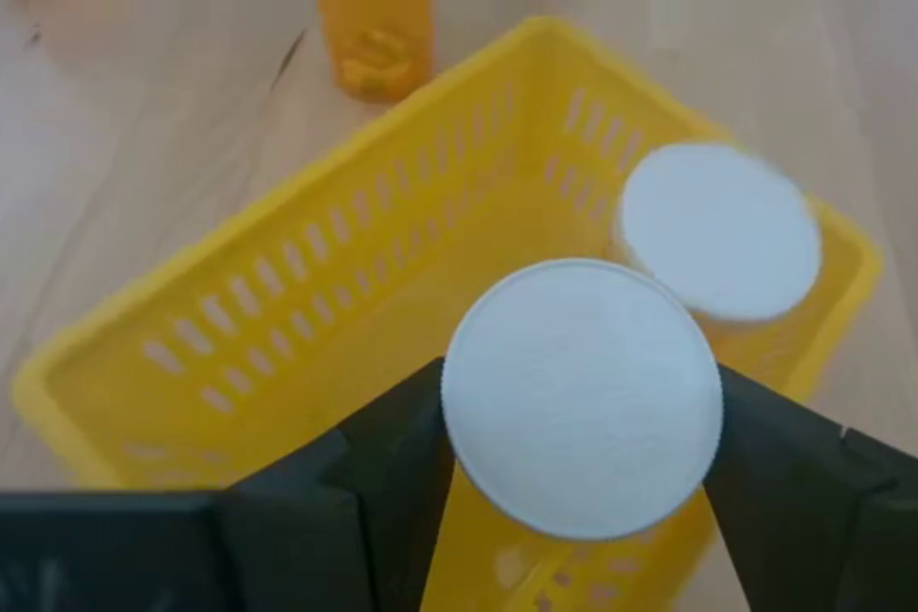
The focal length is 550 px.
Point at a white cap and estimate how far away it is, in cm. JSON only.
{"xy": [583, 388], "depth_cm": 10.0}
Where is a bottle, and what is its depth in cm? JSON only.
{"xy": [376, 31], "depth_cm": 18.4}
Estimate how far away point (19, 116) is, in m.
0.18
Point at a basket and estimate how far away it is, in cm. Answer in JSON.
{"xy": [293, 313], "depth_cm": 14.0}
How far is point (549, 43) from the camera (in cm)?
15.4
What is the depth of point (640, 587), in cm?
11.8
